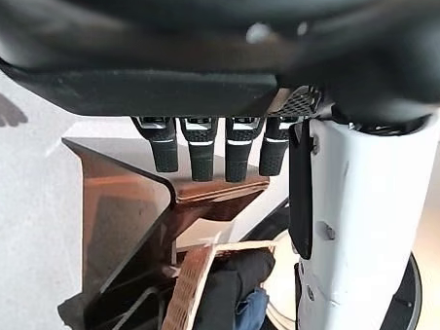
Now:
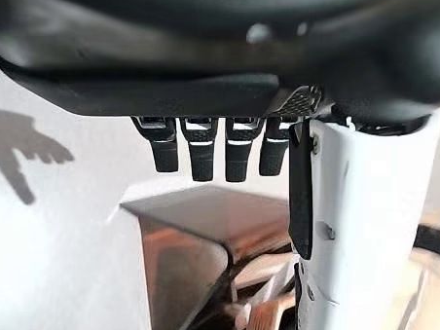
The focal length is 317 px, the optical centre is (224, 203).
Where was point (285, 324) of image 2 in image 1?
[218, 267]
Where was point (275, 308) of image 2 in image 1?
[209, 250]
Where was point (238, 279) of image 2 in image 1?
[178, 242]
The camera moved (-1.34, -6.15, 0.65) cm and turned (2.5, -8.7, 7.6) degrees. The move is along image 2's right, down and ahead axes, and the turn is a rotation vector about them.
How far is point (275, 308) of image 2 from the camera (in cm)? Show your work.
Match in image 1: (209, 250)
Lens distortion: small
Without the rotation = (209, 250) rotated by (-2.5, 8.7, -7.6) degrees = (265, 263)
Disparity in y = 263 - 308 = -45 px
Pixels from centre = 263 - 203 = 60 px
Depth = (focal length × move down - pixels from centre × move ahead) / disparity = (317 × (-6.15) - 60 × 0.65) / (-45) = (-1949.55 - 39) / (-45) = -1988.55 / (-45) = 44.2 cm
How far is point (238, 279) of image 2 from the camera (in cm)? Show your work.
Match in image 1: (178, 242)
Lens distortion: small
Without the rotation = (178, 242) rotated by (-2.5, 8.7, -7.6) degrees = (233, 258)
Disparity in y = 258 - 279 = -21 px
Pixels from centre = 258 - 203 = 55 px
Depth = (focal length × move down - pixels from centre × move ahead) / disparity = (317 × (-6.15) - 55 × 0.65) / (-21) = (-1949.55 - 35.75) / (-21) = -1985.3 / (-21) = 94.5 cm
